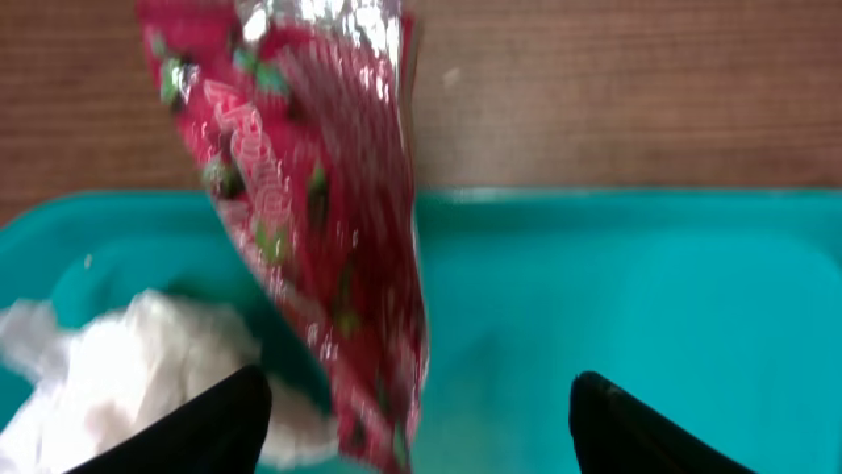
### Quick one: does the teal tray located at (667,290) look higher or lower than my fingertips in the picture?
In the picture, the teal tray located at (667,290) appears higher than the fingertips.

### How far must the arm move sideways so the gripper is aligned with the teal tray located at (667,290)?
Best guess: 0.085m right.

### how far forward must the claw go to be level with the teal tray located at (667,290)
About 0.053m.

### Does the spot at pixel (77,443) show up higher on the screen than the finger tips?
No.

